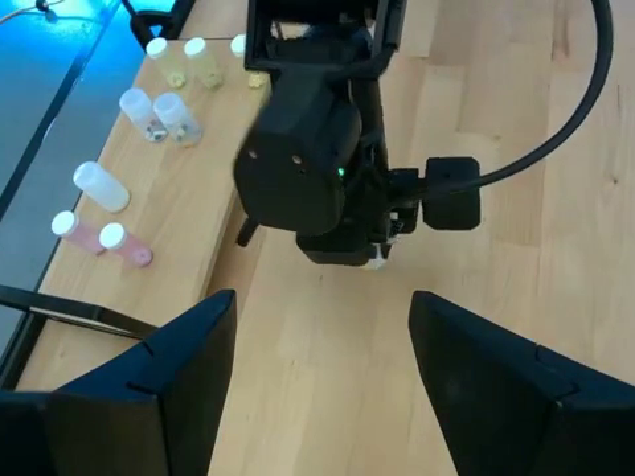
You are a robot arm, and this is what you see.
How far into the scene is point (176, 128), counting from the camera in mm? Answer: About 481 millimeters
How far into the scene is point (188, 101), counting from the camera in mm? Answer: About 541 millimeters
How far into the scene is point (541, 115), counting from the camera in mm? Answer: About 505 millimeters
